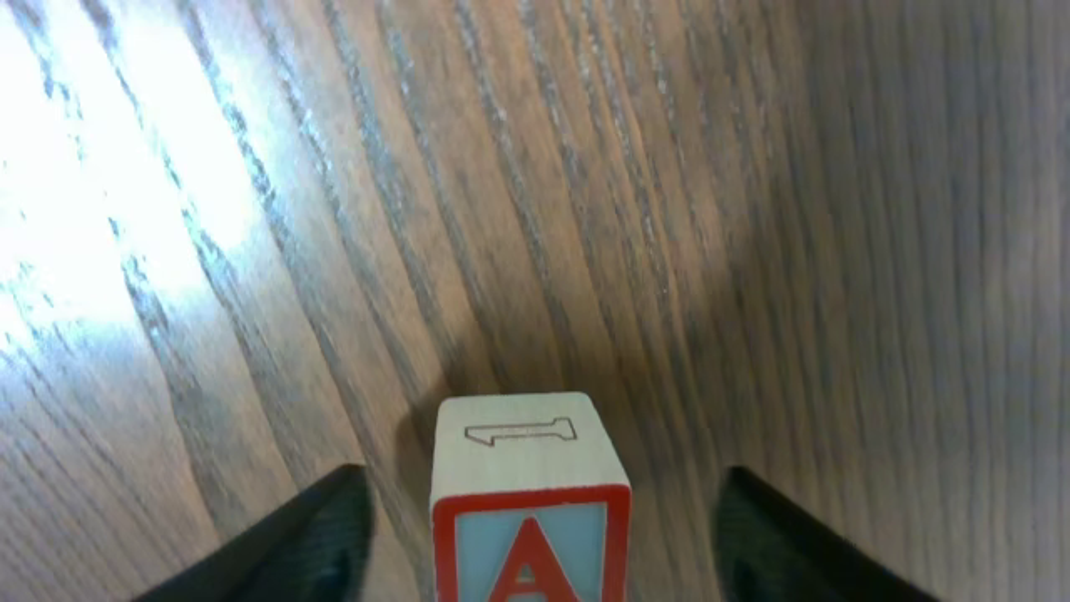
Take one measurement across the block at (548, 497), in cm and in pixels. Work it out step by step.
Real size ≈ 2.9 cm
Opposite edges: (432, 497), (631, 497)
Size in the image = 631 - 432 = 199 px
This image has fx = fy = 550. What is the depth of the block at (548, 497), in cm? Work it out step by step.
Distance from the camera = focal length * real size / size in the image = 550 * 2.9 / 199 = 8.0 cm
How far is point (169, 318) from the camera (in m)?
0.09
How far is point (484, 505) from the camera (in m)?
0.08
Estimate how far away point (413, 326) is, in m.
0.10
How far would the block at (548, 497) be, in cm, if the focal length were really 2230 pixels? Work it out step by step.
Distance from the camera = focal length * real size / size in the image = 2230 * 2.9 / 199 = 32.5 cm
